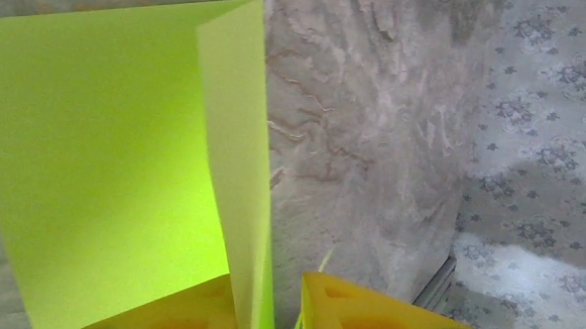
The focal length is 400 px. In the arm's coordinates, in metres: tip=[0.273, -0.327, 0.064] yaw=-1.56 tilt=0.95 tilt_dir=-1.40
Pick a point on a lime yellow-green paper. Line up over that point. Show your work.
Lime yellow-green paper: pixel (114, 124)
Going straight down, the gripper lands at: (150, 234)
Gap right in the picture ≈ -0.009 m
Gap up in the picture ≈ 0.037 m
Picture right, in the arm's axes = (cos(yaw), sin(yaw)) = (cos(-1.56), sin(-1.56)) = (0.011, -1.000)
Picture up, in the arm's axes = (-sin(yaw), cos(yaw)) = (1.000, 0.011)
Move = gap right * picture right + gap up * picture up = -0.009 * (0.011, -1.000) + 0.037 * (1.000, 0.011) = (0.037, 0.009) m
New position = tip + move = (0.273, -0.327) + (0.037, 0.009) = (0.310, -0.318) m
Length of the move = sqrt(0.037^2 + 0.009^2) = 0.038 m
Lined up to begin with (within 0.02 m)? 0.038 >= 0.02, so no
